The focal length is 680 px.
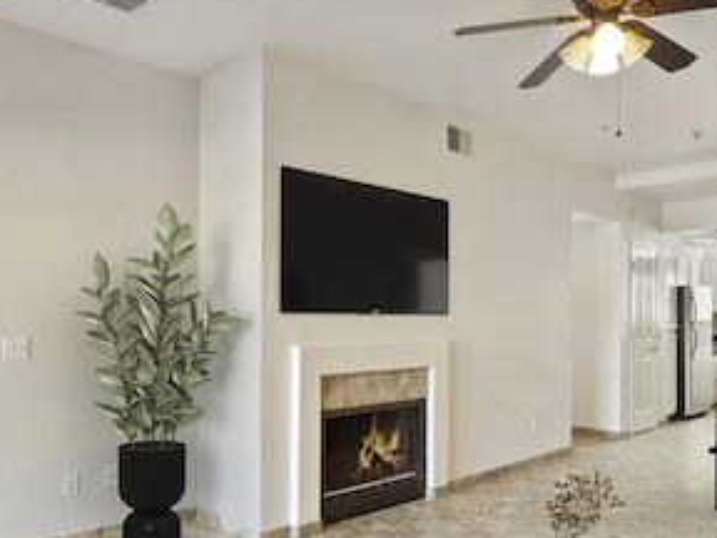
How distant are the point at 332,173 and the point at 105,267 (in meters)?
1.54

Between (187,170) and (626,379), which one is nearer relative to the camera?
(187,170)

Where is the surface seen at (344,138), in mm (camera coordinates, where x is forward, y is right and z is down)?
(4650, -85, -857)

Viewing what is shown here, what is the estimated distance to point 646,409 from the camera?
310 inches

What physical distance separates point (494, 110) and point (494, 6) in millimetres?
1808

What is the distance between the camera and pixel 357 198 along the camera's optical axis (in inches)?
184

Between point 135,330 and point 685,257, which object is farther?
point 685,257

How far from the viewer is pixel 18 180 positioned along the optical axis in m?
3.89

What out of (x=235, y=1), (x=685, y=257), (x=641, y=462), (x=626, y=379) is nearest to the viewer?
(x=235, y=1)

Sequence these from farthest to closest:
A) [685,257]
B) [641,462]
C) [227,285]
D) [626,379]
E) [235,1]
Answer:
[685,257], [626,379], [641,462], [227,285], [235,1]

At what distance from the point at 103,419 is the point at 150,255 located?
1057mm

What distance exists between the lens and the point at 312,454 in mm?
4261

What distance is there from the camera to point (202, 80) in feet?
15.4

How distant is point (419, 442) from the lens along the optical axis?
5085 mm

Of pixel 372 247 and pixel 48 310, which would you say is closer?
pixel 48 310

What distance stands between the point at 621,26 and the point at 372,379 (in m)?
2.68

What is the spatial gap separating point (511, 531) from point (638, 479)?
1893 mm

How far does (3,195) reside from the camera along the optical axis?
12.6 ft

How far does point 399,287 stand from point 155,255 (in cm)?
175

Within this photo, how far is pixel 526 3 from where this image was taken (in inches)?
139

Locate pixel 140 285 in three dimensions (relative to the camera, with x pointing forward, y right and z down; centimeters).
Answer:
(408, -128, 11)

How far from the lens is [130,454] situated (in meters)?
3.84

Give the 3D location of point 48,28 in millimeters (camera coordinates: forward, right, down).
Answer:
(3974, -1725, -1325)
